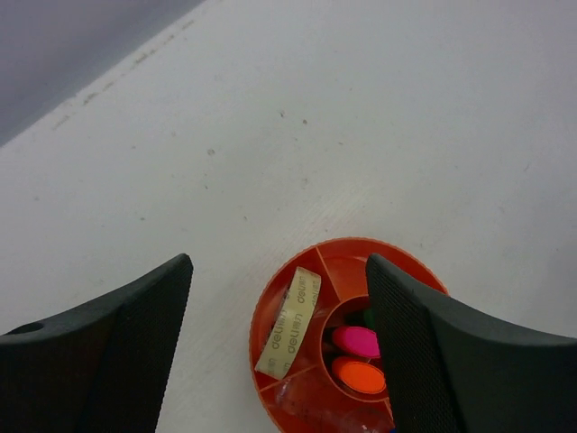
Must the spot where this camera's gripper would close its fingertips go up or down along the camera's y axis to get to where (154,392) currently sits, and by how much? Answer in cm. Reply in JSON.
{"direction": "down", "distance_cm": 2.9}

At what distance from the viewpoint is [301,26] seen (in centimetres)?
43.4

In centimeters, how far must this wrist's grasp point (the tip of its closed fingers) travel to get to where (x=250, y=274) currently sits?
19.6

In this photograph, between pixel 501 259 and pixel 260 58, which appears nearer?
pixel 501 259

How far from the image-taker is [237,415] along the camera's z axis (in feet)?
0.991

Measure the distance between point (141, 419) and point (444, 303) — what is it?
90mm

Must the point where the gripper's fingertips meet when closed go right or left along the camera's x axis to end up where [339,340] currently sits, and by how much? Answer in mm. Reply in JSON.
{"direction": "right", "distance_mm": 35}

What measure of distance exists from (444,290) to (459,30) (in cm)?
37.0

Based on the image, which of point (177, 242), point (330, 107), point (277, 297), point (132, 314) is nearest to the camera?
point (132, 314)

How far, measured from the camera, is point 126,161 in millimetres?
367

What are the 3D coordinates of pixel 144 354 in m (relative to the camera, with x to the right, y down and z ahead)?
(-0.043, 0.039, 0.101)

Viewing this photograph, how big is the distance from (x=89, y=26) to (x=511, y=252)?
512 millimetres

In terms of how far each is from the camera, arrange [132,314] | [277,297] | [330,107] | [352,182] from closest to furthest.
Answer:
1. [132,314]
2. [277,297]
3. [352,182]
4. [330,107]

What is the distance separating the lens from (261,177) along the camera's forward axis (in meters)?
0.370

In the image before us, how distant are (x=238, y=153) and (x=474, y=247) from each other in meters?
0.266

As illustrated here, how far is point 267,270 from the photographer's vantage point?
1.120 ft

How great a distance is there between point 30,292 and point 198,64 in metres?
0.295

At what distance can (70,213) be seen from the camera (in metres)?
0.347

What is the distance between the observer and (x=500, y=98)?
16.49 inches

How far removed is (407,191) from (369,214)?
51mm

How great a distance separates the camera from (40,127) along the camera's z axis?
0.373m

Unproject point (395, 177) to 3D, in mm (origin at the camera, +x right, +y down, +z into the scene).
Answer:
(109, -45, 379)

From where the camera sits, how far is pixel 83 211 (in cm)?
34.8

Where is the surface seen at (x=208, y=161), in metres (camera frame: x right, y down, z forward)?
(-0.090, -0.061, 0.372)

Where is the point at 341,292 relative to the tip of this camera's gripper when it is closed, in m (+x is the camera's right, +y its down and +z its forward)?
(0.041, 0.027, 0.097)

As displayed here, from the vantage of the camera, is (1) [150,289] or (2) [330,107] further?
(2) [330,107]
